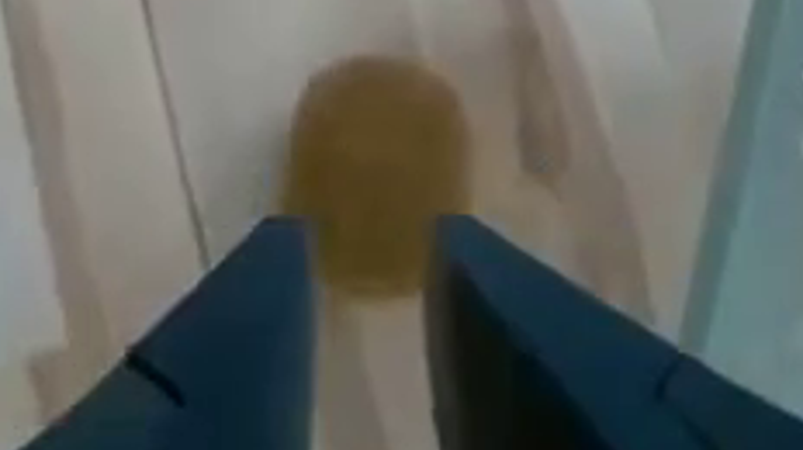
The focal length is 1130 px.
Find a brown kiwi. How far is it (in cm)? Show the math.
Pixel: (379, 136)
Endpoints: (359, 296), (398, 60)
Apparent size = √((398 − 359)² + (296 − 60)²) = 239 px
Actual size ≈ 6.9 cm
Distance from the camera = focal length × actual size / apparent size = 1130 × 6.9 / 239 = 32.6 cm
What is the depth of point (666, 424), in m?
0.065
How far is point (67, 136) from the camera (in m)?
0.347
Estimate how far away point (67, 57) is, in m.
0.352
